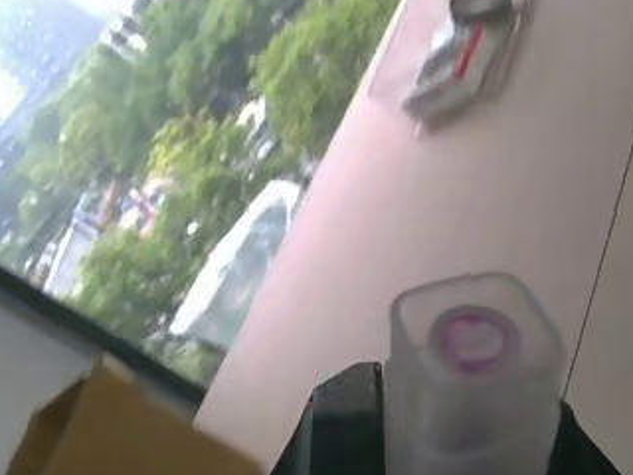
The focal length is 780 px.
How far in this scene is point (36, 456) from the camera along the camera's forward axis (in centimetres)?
46.6

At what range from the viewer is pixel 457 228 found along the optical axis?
456 mm

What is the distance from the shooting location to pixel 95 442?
0.454 meters

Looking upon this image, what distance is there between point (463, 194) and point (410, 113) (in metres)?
0.139

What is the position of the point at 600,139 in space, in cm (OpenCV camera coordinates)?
(14.6, -5.0, 40.1)

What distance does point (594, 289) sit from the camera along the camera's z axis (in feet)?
1.119

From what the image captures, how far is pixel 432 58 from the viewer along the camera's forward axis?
606mm

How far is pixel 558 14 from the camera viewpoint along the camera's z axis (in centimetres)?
50.8

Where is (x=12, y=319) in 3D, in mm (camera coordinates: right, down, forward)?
(-310, 85, 803)

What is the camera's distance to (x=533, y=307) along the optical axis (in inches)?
2.48

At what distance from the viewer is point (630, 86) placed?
0.408m

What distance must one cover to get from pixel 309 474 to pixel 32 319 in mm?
803

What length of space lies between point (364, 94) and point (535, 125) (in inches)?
11.88

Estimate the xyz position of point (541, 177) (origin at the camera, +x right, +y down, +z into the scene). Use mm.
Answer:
(121, -32, 422)

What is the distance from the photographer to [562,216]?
387mm
